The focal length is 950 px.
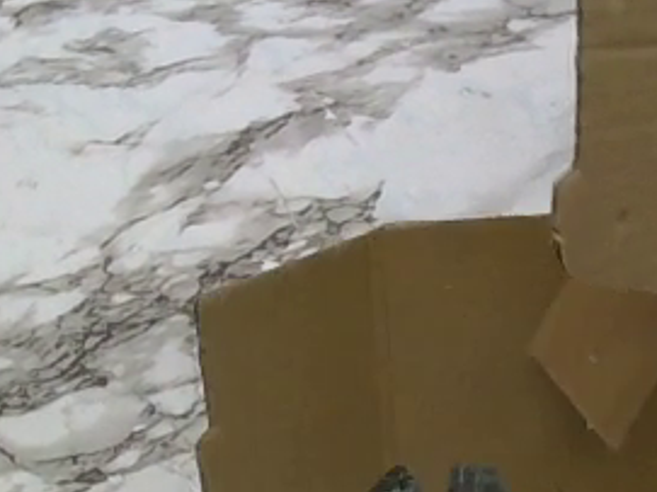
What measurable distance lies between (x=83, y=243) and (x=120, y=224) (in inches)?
0.56

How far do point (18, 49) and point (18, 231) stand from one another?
10.9cm

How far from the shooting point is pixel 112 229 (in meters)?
0.338

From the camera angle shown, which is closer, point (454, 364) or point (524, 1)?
point (454, 364)

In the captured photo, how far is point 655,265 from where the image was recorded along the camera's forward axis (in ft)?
0.527

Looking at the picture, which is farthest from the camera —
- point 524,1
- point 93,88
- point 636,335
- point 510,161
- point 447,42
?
point 524,1

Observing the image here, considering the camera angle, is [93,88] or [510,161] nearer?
[510,161]

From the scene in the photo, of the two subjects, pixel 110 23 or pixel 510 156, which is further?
pixel 110 23

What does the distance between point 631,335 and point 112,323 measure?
0.567 feet

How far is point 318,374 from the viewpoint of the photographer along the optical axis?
8.12 inches

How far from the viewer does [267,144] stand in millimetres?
373

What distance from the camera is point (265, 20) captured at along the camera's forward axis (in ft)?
1.428

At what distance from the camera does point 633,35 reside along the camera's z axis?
14.6 cm

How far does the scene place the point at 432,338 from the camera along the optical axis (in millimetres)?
212

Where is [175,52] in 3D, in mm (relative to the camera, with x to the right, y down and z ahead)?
(-60, -78, 416)

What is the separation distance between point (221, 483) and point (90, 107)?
0.221m

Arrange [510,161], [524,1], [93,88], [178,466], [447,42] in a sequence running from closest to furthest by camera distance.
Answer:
[178,466] < [510,161] < [93,88] < [447,42] < [524,1]

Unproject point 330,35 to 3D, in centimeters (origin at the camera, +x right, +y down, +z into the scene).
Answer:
(0.3, -9.0, 42.8)

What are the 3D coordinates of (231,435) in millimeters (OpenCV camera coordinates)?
(-20, 40, 201)

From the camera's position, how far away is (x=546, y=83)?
0.404 metres

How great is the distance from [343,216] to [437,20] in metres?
0.139

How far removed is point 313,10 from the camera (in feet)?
1.448

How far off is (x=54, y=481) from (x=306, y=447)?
0.092m
